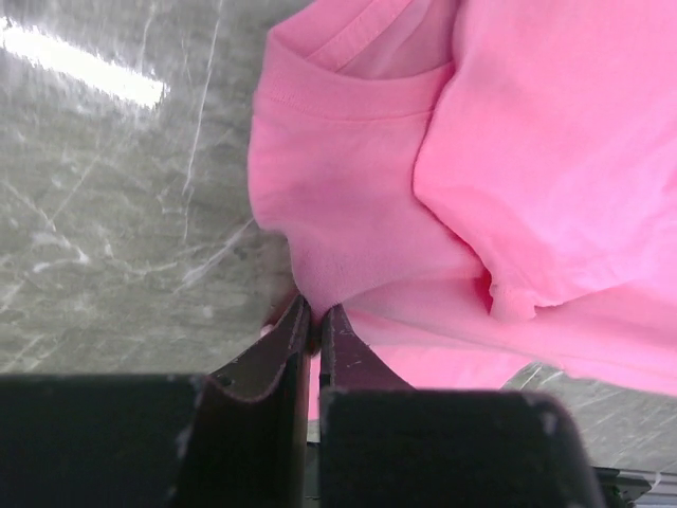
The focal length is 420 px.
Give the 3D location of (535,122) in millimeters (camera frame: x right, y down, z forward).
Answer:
(84, -57, 173)

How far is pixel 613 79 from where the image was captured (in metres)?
0.168

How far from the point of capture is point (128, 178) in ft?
0.566

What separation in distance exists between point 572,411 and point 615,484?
0.219 m

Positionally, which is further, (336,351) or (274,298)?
(274,298)

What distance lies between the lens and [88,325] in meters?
0.210

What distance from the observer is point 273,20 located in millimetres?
152

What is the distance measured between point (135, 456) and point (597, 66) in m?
0.201

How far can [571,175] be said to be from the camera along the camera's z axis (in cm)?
19.1

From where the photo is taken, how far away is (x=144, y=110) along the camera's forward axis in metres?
0.159

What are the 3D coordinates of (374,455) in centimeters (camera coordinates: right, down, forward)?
(0.3, 1.4, 3.0)

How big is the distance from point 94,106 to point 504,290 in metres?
0.200

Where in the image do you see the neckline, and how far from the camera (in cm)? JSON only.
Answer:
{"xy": [347, 51], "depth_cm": 15.3}

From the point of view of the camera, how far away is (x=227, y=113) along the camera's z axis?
16.7cm

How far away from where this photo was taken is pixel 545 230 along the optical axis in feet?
0.668

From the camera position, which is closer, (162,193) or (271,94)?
(271,94)

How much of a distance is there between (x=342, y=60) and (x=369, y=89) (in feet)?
0.048

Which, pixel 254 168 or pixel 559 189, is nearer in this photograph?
pixel 254 168
